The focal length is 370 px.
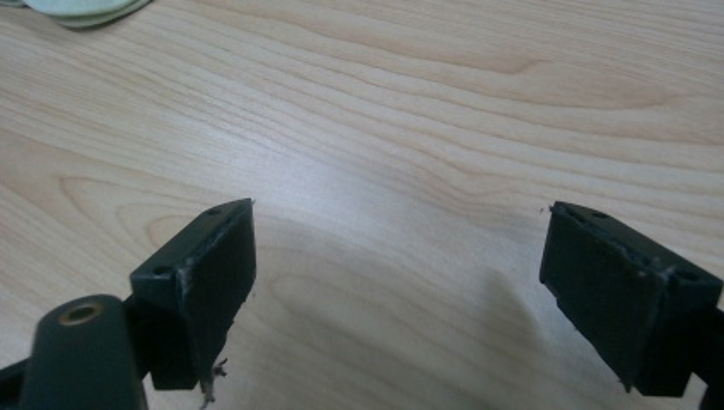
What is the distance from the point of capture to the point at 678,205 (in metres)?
0.124

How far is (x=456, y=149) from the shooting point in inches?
5.51

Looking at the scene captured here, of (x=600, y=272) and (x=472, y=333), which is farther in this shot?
(x=472, y=333)

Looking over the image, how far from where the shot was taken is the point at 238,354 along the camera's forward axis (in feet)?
0.356

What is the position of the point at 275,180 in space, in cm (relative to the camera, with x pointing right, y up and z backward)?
(-3.2, 0.9, -13.7)

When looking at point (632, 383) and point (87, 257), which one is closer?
point (632, 383)

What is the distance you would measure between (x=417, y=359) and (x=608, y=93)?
13.0cm

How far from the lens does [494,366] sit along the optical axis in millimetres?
104

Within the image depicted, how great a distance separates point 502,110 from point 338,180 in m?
0.072

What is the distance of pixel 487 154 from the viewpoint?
0.138 meters

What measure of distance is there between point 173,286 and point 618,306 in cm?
8.1

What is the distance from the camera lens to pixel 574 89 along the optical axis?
0.496 ft

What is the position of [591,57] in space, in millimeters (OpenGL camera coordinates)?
(100, 64, -159)

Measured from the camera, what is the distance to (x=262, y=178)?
138 mm

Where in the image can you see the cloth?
(81, 9)

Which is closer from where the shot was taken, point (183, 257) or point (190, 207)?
point (183, 257)

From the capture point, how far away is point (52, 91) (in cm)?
16.8
